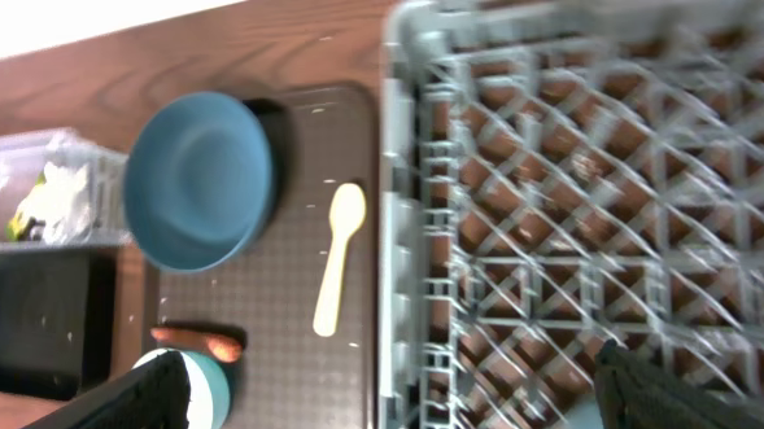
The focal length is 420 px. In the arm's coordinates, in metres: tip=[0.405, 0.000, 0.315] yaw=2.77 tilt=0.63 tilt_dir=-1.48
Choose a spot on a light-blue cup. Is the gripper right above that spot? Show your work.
Light-blue cup: at (208, 410)
Where the gripper would land: (489, 311)
Offset right in the image ≈ -0.280 m
Offset up in the image ≈ -0.106 m
Image right, in the arm's axes = (cos(yaw), sin(yaw)) = (cos(2.77), sin(2.77)) = (-0.932, 0.363)
Image up, in the arm's axes = (-sin(yaw), cos(yaw)) = (-0.363, -0.932)
Move = offset right × image right + offset up × image up = -0.280 × (-0.932, 0.363) + (-0.106) × (-0.363, -0.932) = (0.299, -0.003) m
Target = tip + move = (0.405, 0.000) + (0.299, -0.003) = (0.704, -0.003) m
Distance to move = √(0.299² + (-0.003)²) = 0.299 m
Lined up (within 0.02 m)? 0.299 ≥ 0.02, so no
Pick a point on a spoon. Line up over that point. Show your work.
Spoon: at (349, 208)
Where the gripper would land: (489, 311)
Offset right in the image ≈ -0.140 m
Offset up in the image ≈ 0.103 m
Image right, in the arm's axes = (cos(yaw), sin(yaw)) = (cos(2.77), sin(2.77)) = (-0.932, 0.363)
Image up, in the arm's axes = (-sin(yaw), cos(yaw)) = (-0.363, -0.932)
Move = offset right × image right + offset up × image up = -0.140 × (-0.932, 0.363) + 0.103 × (-0.363, -0.932) = (0.093, -0.147) m
Target = tip + move = (0.405, 0.000) + (0.093, -0.147) = (0.498, -0.147) m
Distance to move = √(0.093² + (-0.147)²) = 0.174 m
Lined up before the move (within 0.02 m)? 0.174 ≥ 0.02, so no
